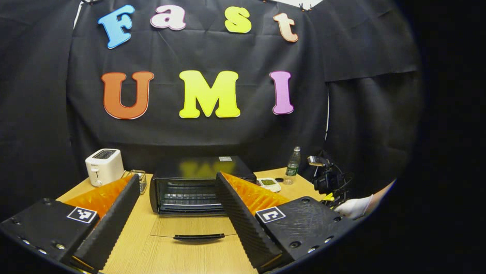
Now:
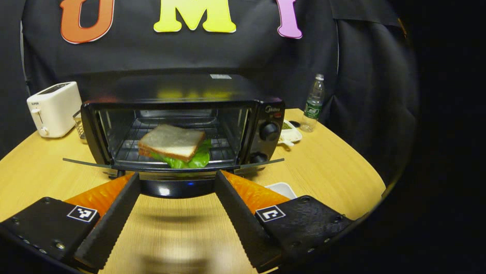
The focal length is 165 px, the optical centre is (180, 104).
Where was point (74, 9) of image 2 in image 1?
[115, 87]
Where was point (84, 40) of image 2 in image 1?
[124, 117]
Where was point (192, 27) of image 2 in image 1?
[207, 114]
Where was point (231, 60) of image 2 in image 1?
[235, 138]
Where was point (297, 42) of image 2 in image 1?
[289, 115]
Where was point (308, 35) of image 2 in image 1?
[300, 105]
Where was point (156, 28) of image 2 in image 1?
[181, 115]
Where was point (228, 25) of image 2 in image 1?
[234, 111]
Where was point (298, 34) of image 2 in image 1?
[289, 110]
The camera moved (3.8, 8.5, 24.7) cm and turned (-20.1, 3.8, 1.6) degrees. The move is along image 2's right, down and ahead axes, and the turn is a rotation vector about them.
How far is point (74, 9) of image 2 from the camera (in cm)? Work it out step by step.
In image 1: (115, 87)
Lens distortion: too large to triangulate
Depth by eye ≈ 46.6 cm
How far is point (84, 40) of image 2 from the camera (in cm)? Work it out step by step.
In image 1: (124, 117)
Lens distortion: too large to triangulate
Depth by eye ≈ 52.1 cm
